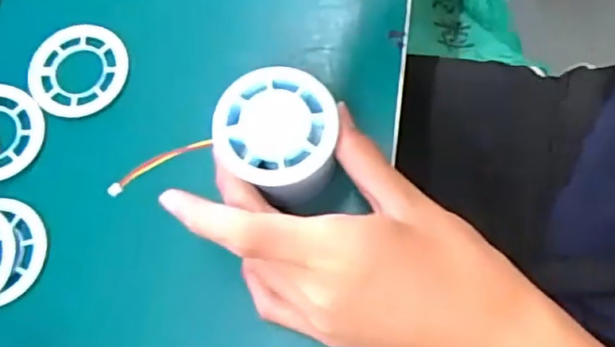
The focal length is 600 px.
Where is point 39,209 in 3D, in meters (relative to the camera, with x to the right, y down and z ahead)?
(-0.147, 0.020, 0.330)

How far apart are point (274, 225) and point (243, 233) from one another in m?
0.013

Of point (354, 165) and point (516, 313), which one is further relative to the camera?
point (354, 165)

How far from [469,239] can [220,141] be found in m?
0.122

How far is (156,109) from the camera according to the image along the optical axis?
34.4 cm

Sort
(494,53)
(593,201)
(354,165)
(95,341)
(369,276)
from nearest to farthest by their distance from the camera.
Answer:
(369,276) < (354,165) < (95,341) < (593,201) < (494,53)

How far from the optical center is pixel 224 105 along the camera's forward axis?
283 mm

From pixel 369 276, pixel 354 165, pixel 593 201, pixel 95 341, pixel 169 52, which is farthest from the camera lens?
pixel 593 201

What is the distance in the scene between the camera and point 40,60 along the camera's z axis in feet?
1.159

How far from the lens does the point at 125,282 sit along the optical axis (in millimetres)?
326

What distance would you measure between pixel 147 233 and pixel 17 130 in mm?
97

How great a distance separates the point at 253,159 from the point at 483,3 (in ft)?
3.086

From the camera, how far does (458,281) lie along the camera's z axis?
10.01 inches

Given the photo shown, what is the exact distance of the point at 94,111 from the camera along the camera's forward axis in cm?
34.3

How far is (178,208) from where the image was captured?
0.871 ft

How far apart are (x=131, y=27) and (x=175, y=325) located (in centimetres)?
17.5

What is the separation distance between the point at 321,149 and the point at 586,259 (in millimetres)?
251

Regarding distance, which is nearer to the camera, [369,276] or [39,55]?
[369,276]

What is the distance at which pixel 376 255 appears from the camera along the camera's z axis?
248 mm

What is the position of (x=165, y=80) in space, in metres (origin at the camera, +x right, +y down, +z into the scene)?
(-0.082, -0.053, 0.347)

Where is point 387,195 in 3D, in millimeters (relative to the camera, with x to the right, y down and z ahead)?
(37, 10, 275)

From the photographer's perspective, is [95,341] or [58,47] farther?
[58,47]

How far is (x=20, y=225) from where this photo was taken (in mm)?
326
